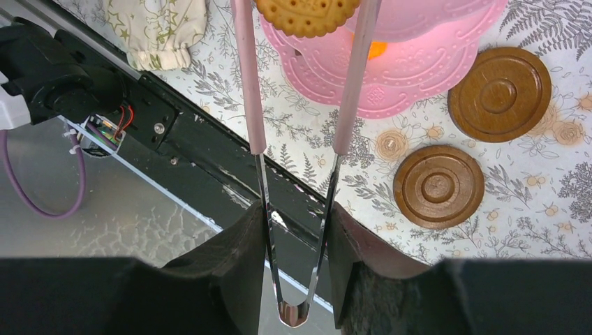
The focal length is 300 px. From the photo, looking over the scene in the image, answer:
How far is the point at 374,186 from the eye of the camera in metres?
0.40

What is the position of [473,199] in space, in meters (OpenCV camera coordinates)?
(0.220, 0.036, 0.378)

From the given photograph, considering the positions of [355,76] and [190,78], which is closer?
[355,76]

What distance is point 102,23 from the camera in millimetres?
406

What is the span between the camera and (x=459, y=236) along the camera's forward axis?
40.0 cm

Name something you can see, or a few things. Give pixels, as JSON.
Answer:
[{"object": "round biscuit", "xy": [307, 17]}]

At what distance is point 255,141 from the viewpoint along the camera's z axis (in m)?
0.12

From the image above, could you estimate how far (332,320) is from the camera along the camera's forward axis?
44.9 centimetres

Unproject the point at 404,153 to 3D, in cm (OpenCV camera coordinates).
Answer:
(13.6, -2.2, 38.8)

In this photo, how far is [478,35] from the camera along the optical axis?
9.50 inches

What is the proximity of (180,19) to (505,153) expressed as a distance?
434 millimetres

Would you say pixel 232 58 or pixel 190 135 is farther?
pixel 190 135

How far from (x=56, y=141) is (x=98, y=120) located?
0.257 ft

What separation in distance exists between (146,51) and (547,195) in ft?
1.77

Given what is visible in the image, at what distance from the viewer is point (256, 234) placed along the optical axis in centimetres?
11.0

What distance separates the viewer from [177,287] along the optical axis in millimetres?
45

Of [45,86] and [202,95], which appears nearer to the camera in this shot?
[45,86]

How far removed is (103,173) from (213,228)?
0.615 feet
